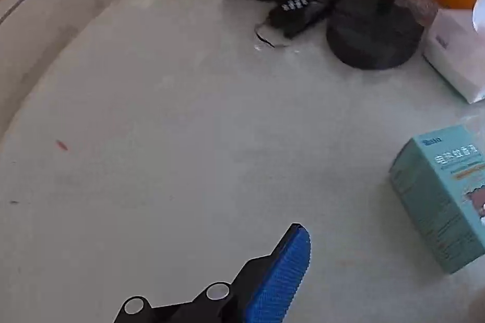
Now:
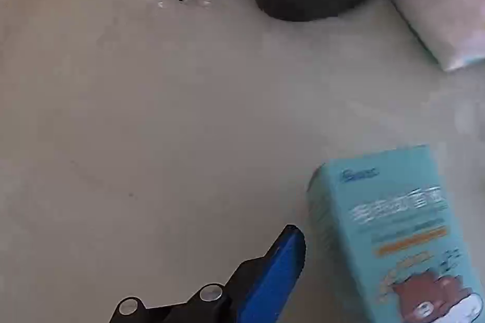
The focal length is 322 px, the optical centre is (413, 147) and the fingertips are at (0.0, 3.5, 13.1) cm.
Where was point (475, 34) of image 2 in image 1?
out of view
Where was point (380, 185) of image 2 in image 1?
[444, 146]
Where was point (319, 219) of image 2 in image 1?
[406, 180]
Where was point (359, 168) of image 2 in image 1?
[430, 138]
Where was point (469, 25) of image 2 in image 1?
out of view
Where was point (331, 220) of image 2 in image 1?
[422, 168]
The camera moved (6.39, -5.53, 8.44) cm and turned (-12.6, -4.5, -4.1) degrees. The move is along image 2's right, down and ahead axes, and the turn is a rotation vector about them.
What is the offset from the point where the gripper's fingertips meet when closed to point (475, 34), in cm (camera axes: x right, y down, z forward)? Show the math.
In image 1: out of view, so can't triangulate
Depth ≈ 17.6 cm
Right of the camera ≈ 3.6 cm
Down from the camera ≈ -6.6 cm
From the fingertips = (right, down, depth) − fingertips = (3.6, -6.6, 17.6) − (0.0, 3.5, 13.1) = (3.6, -10.1, 4.5) cm
Between the fingers? no
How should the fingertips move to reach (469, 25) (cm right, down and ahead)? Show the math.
In image 1: out of view, so can't triangulate
Depth ≈ 16.7 cm
Right of the camera ≈ 3.1 cm
Down from the camera ≈ -6.7 cm
From the fingertips = (right, down, depth) − fingertips = (3.1, -6.7, 16.7) − (0.0, 3.5, 13.1) = (3.1, -10.2, 3.6) cm
Between the fingers? no
